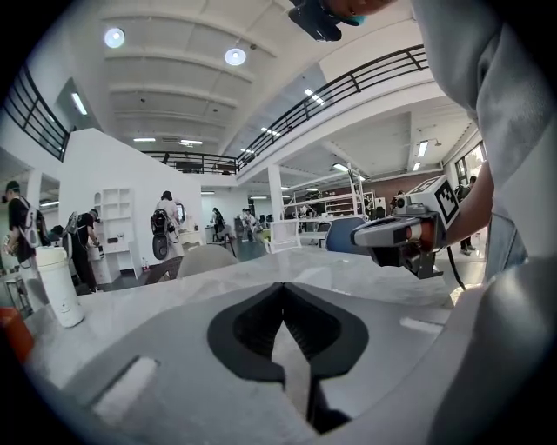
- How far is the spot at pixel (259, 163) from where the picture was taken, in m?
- Close to 3.87 m.
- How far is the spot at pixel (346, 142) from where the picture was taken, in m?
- Close to 2.90 m.
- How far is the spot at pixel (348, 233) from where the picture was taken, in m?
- Close to 1.04 m.
